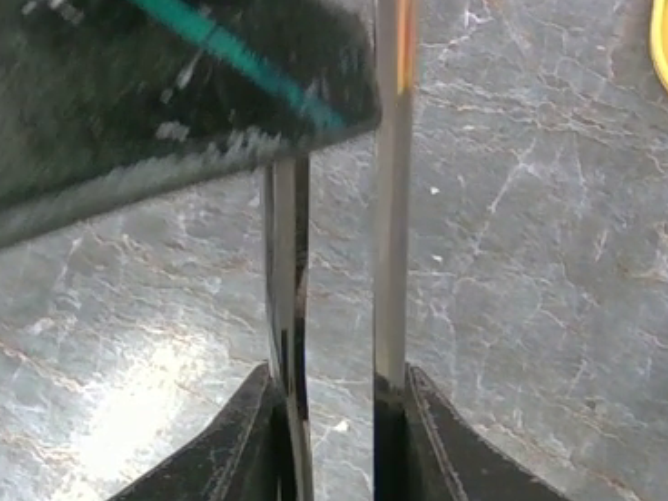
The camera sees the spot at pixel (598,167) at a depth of 29 cm.
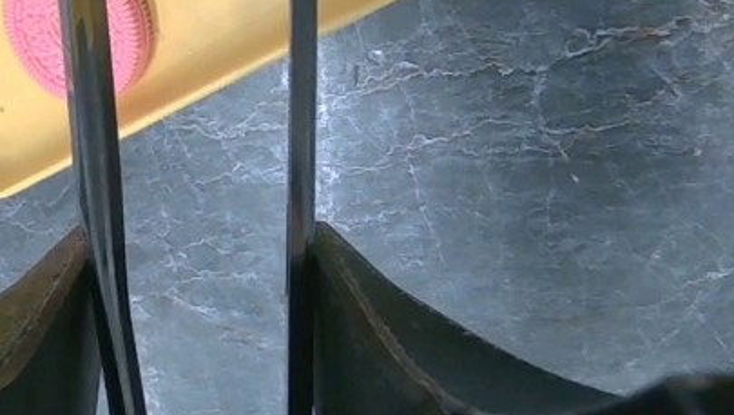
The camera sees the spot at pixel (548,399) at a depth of 7 cm.
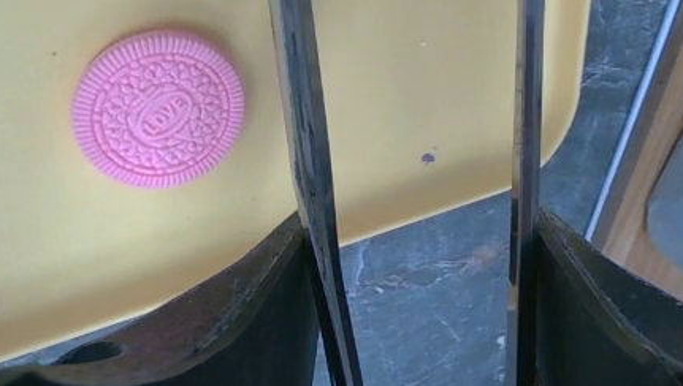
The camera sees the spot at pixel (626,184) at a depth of 29 cm.
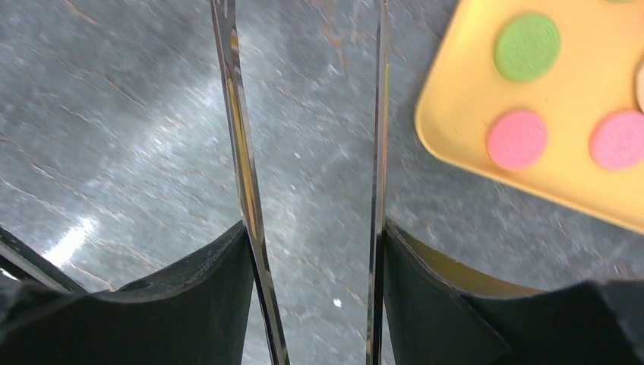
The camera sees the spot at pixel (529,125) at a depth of 24 cm.
